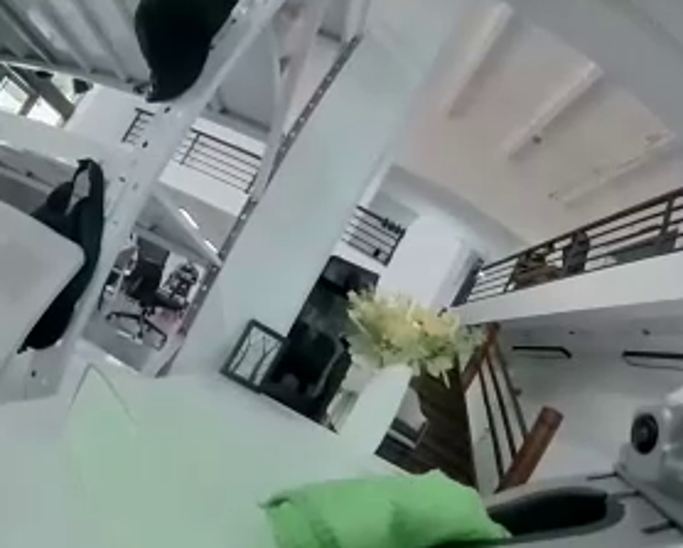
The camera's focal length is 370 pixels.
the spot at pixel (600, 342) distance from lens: 411.3 centimeters
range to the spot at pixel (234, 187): 606.0 centimeters
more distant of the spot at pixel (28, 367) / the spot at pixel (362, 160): the spot at pixel (362, 160)
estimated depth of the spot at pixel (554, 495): 14.4 centimeters
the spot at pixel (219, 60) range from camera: 52.7 centimeters
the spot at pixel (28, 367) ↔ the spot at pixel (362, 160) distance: 87.3 centimeters
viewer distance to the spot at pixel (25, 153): 50.3 centimeters
